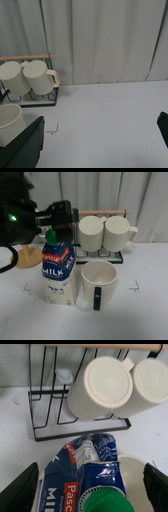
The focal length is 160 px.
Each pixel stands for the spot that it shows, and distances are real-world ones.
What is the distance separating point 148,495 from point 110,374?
168 millimetres

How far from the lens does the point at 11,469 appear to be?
0.274 m

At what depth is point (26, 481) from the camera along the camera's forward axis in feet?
0.252

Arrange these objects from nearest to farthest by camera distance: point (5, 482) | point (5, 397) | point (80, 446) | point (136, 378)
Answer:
point (80, 446)
point (136, 378)
point (5, 482)
point (5, 397)

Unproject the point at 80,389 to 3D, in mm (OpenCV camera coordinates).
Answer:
(-6, -53, 226)

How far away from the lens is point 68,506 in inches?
5.68

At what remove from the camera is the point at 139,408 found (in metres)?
0.272

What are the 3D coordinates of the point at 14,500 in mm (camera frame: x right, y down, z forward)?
(-29, 30, 65)

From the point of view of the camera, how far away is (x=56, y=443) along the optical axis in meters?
0.323

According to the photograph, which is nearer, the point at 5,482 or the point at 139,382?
the point at 139,382

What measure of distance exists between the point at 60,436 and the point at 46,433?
2.9 cm

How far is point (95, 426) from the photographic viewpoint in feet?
1.209

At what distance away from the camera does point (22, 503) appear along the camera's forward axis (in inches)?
2.92

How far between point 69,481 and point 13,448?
183mm

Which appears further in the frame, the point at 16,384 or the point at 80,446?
the point at 16,384

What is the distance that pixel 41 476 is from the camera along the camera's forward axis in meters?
0.183

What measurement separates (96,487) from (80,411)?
19.1cm

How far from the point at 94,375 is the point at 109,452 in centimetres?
13.6

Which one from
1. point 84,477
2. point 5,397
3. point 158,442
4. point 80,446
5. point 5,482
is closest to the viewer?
point 84,477

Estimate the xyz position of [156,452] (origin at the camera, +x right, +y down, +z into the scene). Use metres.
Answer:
(0.165, 0.057, 0.379)

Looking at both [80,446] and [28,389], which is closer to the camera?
[80,446]

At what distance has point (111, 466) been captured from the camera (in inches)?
3.70

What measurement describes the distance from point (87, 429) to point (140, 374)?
16.0 cm
